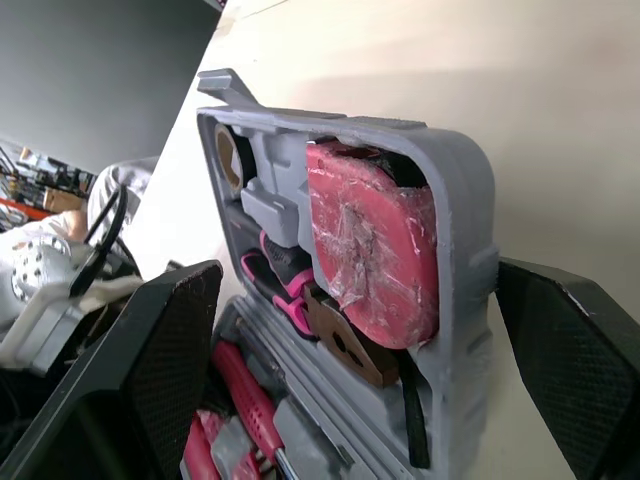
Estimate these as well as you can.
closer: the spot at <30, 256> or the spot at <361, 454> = spot at <361, 454>
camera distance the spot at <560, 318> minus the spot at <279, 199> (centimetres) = -10.4
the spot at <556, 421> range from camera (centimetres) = 7.4
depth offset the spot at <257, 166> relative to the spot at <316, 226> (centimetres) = 6.6
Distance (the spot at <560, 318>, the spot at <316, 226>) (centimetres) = 7.5
